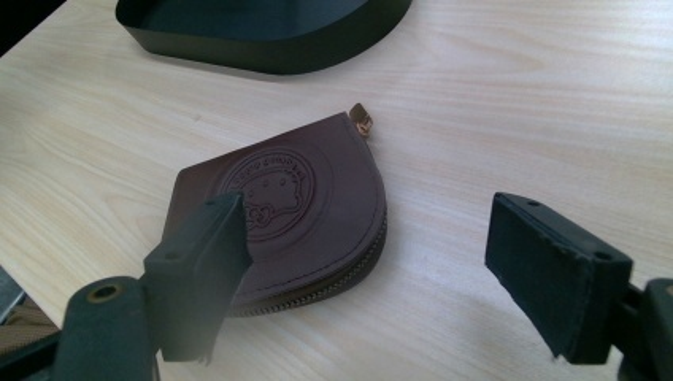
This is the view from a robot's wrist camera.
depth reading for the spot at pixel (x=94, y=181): 9.8 inches
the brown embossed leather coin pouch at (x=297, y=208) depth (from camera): 6.0 inches
